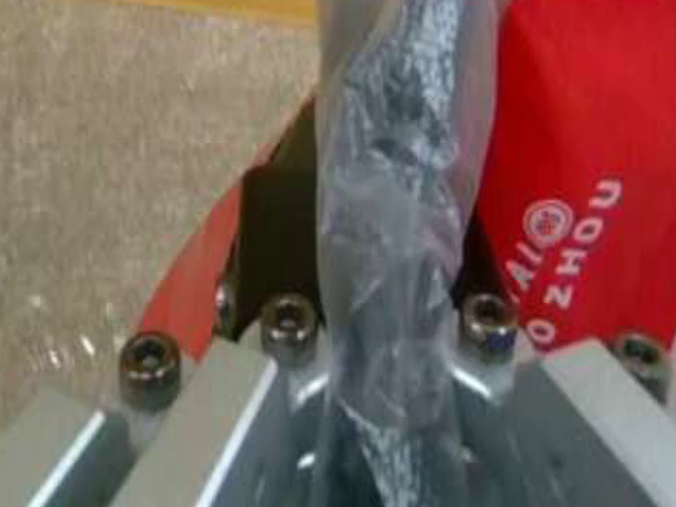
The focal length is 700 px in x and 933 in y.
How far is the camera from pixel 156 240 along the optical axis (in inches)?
22.20

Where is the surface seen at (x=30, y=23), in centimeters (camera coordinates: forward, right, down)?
(58.0, -26.9, -15.1)

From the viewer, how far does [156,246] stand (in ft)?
1.841

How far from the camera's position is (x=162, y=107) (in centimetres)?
61.5

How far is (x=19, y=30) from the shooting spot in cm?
57.2

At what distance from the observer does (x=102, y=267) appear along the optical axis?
0.532m

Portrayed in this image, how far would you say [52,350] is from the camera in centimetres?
49.0

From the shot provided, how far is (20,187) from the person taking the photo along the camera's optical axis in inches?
20.56

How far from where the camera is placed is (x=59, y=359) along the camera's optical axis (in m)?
0.491

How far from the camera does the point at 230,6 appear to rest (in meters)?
0.689

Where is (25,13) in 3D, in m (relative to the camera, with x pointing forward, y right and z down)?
(0.581, -0.275, -0.158)

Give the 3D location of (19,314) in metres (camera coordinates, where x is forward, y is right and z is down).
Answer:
(0.487, -0.228, 0.033)
